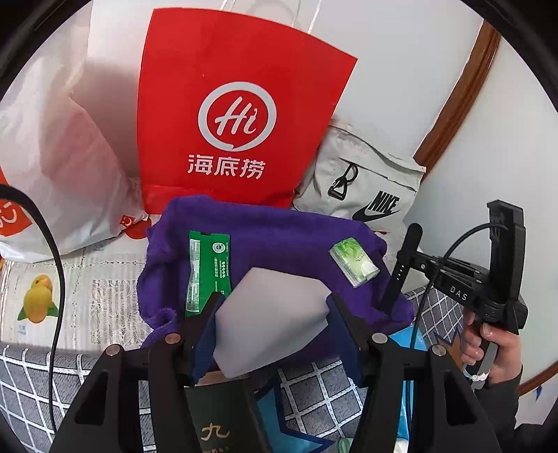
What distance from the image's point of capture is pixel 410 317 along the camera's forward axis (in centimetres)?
26.7

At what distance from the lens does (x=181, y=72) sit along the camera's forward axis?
0.14 metres

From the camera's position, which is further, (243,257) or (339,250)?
(339,250)

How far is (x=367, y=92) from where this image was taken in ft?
1.15

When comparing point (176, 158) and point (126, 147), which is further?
point (126, 147)

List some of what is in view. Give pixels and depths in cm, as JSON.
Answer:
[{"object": "white block", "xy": [272, 313], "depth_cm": 9.4}]

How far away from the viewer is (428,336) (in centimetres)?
30.2

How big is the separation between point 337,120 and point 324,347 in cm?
31.9

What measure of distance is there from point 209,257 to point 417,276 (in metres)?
0.44

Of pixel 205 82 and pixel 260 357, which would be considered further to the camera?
pixel 205 82

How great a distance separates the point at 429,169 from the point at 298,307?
72.6 centimetres

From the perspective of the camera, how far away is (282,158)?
0.26m

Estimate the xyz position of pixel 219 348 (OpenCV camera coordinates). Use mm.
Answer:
(-29, 56, 100)

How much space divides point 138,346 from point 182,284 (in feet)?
0.29

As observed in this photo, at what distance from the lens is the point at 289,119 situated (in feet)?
0.71

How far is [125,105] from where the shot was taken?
0.23 metres

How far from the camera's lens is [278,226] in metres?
0.33

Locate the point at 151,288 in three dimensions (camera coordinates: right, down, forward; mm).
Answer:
(-119, 44, 177)
